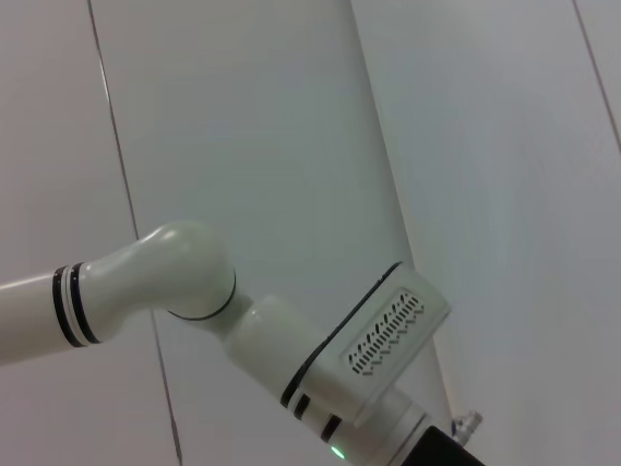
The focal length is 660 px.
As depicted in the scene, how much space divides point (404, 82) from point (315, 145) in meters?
0.170

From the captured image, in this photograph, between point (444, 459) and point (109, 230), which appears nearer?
point (444, 459)

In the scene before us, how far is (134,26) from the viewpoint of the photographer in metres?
0.980

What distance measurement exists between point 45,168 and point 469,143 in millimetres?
569

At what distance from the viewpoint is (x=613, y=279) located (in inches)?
27.70

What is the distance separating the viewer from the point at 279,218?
38.57 inches

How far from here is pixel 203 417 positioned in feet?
2.801

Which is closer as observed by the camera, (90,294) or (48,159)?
(90,294)

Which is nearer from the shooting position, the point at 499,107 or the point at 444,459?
the point at 444,459

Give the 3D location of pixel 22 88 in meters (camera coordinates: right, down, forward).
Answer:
(-0.386, -0.193, 0.897)

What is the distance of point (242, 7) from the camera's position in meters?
1.054

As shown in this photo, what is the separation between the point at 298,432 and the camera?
891 mm

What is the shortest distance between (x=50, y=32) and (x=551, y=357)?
790 mm

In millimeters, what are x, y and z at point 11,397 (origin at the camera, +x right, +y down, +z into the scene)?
(-352, 194, 783)

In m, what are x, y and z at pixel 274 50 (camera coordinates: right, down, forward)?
(-0.057, -0.289, 1.054)

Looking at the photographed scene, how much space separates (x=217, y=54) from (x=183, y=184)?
222mm

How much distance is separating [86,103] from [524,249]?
0.617 meters

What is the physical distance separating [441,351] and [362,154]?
1.094ft

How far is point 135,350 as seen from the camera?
84.6cm

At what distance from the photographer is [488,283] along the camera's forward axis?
892 millimetres

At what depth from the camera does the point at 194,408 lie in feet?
2.797
